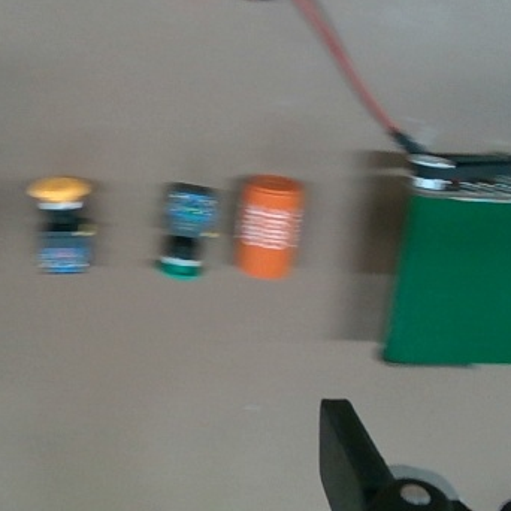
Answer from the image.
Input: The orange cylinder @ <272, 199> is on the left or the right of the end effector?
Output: right
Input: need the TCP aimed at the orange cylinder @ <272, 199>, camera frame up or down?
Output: up
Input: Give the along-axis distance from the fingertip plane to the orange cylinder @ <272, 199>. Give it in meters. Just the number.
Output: 0.305
